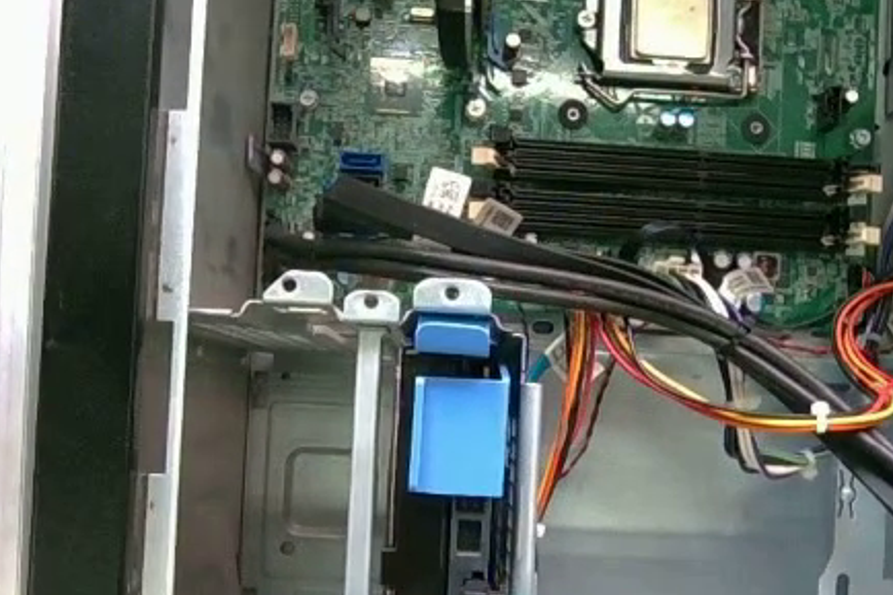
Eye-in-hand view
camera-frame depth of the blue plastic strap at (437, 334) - 0.178 m.
